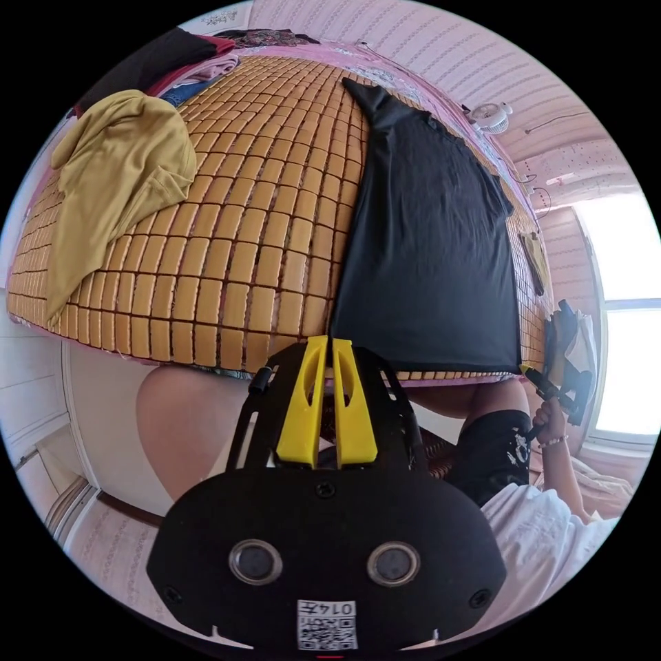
The depth of the spot at (293,308) is 6.8 inches.
Going straight from the spot at (475,407) to the spot at (479,357) covers 10.0 inches.
The distance between the lens and the spot at (424,306) is 9.0 inches.
The distance between the camera and the spot at (215,295) comes out to 5.8 inches.
Of the spot at (479,357) and the spot at (243,425), the more remote from the camera is the spot at (479,357).
In this photo, of the spot at (299,413) and the spot at (475,407), the more distant one is the spot at (475,407).
